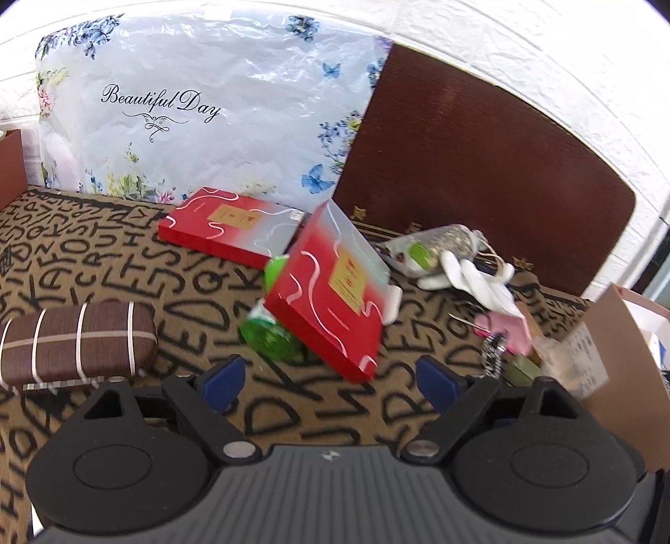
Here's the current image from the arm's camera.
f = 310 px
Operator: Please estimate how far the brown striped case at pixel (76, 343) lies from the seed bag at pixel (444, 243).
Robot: 0.344m
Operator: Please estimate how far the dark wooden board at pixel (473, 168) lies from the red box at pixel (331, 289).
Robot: 0.245m
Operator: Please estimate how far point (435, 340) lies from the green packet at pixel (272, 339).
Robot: 0.160m
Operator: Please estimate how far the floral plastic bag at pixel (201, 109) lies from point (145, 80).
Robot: 0.086m
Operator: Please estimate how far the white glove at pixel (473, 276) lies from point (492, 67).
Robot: 0.262m
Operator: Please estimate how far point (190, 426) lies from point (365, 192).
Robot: 0.333m
